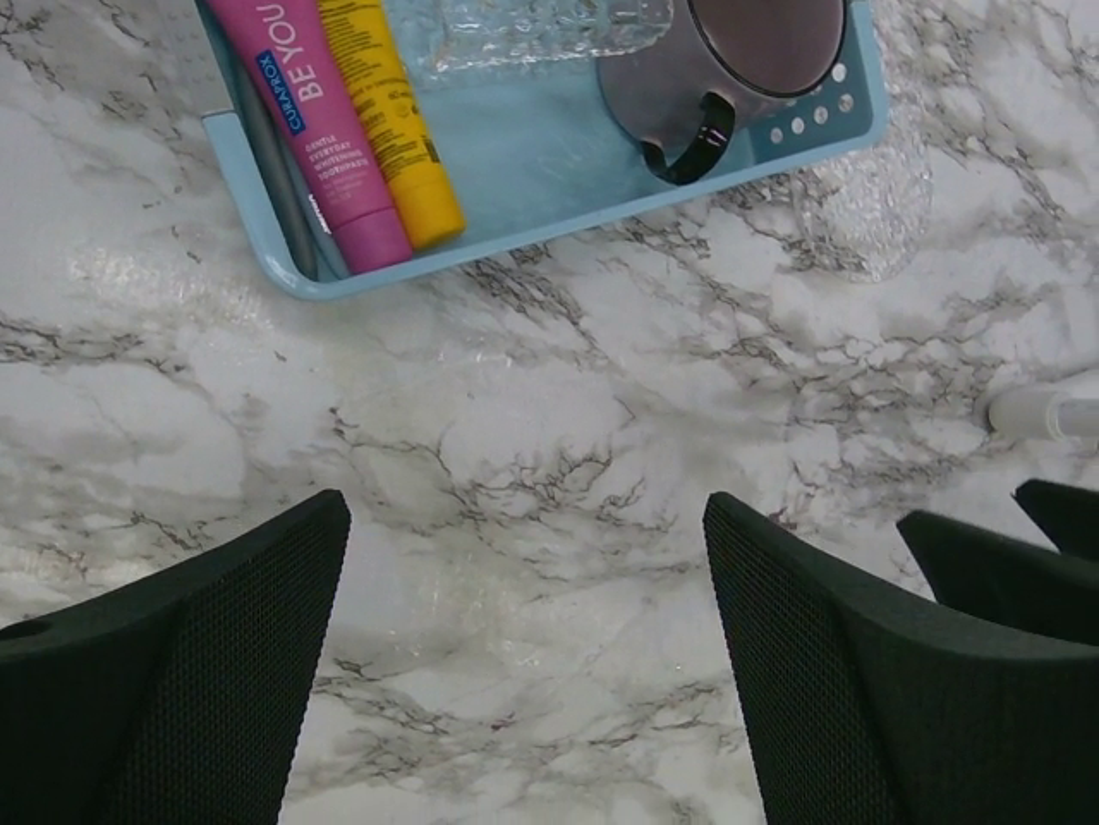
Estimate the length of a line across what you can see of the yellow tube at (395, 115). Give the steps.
True size ≈ 2.5 cm
Endpoints: (363, 128), (418, 107)
Size in the image = √((418 - 363)² + (128 - 107)²) = 59 px
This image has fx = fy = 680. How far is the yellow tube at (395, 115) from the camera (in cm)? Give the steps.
Distance = focal length × true size / size in the image = 680 × 2.5 / 59 = 28.8 cm
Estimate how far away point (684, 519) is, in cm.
39.0
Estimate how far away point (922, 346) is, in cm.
45.7
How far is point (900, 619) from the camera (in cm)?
7.8
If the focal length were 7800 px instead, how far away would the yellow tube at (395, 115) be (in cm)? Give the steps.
Distance = focal length × true size / size in the image = 7800 × 2.5 / 59 = 330.5 cm
